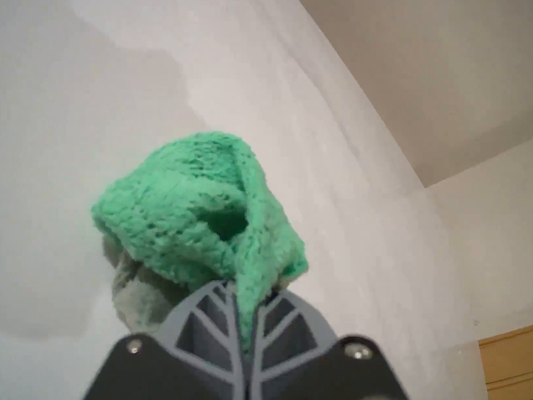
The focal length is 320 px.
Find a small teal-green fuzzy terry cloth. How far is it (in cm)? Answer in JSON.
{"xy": [196, 209], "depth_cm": 10.2}
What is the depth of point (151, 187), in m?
0.109
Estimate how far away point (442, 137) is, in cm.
98.0
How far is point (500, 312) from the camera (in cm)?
73.0
